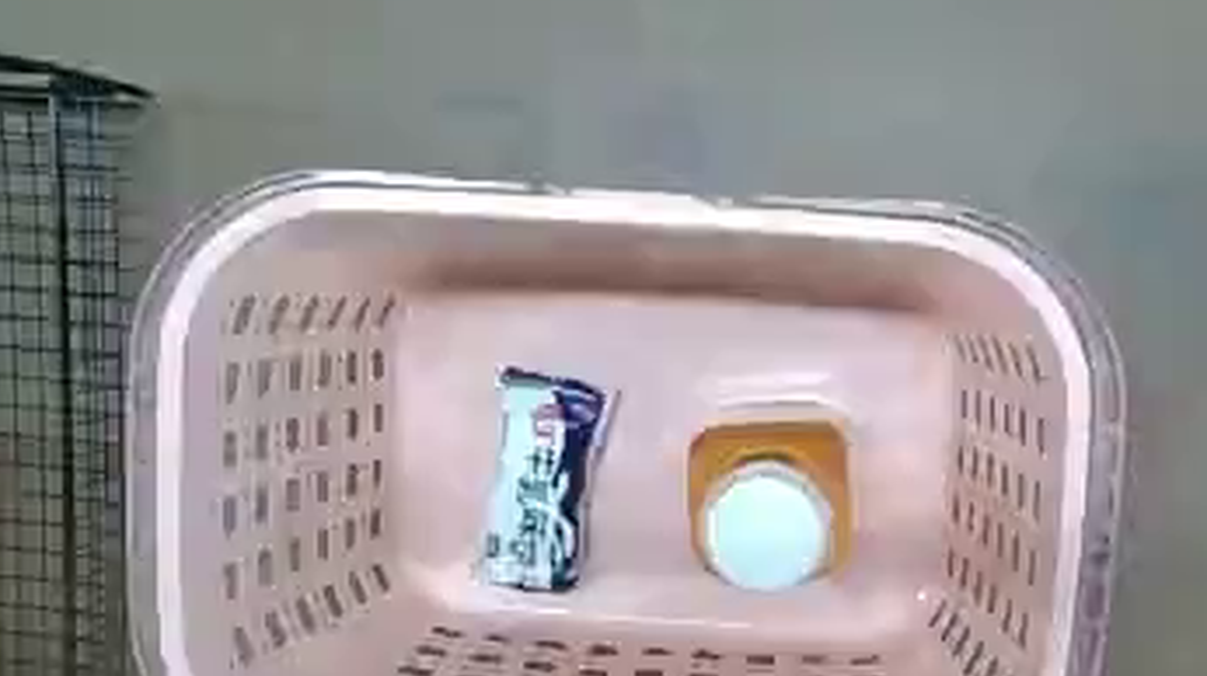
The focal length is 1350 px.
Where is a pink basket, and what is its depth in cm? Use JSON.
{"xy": [329, 325], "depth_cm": 49.9}
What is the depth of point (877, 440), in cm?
57.3
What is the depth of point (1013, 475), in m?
0.469
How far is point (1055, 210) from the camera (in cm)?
56.2
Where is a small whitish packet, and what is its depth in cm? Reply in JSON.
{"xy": [552, 419], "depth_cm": 55.5}
